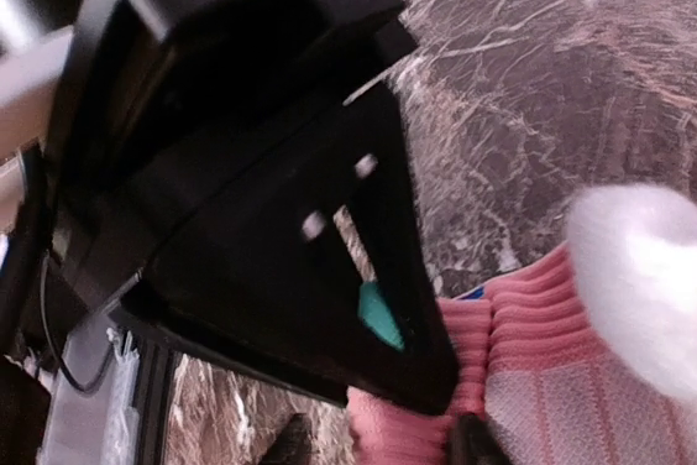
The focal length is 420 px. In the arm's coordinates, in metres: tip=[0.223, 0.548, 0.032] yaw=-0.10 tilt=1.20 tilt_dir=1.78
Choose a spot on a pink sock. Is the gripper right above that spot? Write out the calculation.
Pink sock: at (399, 445)
Where the gripper would land: (384, 433)
Error right in the image ≈ 0.005 m
Error up in the image ≈ -0.003 m
Image right, in the arm's axes = (cos(yaw), sin(yaw)) = (cos(-0.10), sin(-0.10)) = (0.995, -0.100)
Image up, in the arm's axes = (-sin(yaw), cos(yaw)) = (0.100, 0.995)
Move = error right × image right + error up × image up = 0.005 × (0.995, -0.100) + (-0.003) × (0.100, 0.995) = (0.005, -0.003) m
Goal = tip + move = (0.223, 0.548) + (0.005, -0.003) = (0.228, 0.545) m
Length of the move = √(0.005² + (-0.003)²) = 0.006 m
Lined up (within 0.02 m)? 0.006 < 0.02, so yes
